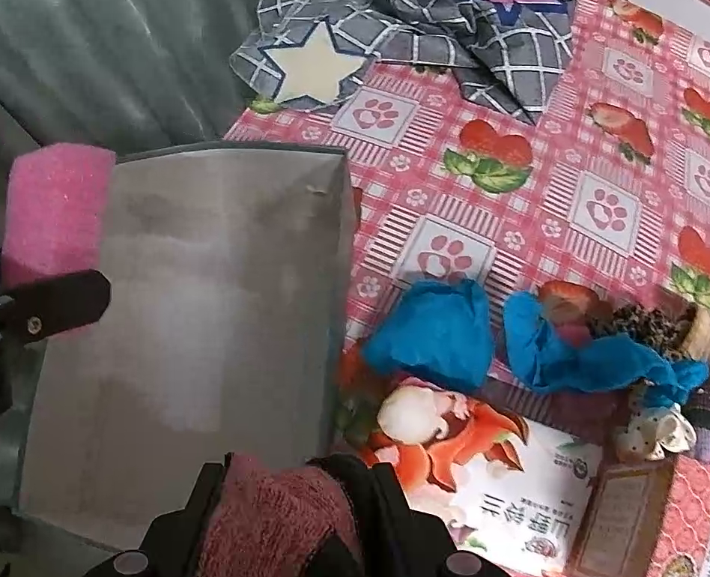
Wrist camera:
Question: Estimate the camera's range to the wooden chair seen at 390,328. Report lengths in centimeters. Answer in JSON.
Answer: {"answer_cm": null}

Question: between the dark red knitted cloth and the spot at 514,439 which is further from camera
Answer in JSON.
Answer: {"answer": "spot at 514,439"}

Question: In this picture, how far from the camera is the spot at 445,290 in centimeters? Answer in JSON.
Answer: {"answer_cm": 33.6}

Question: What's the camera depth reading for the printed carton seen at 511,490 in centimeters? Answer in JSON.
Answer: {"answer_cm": 24.7}

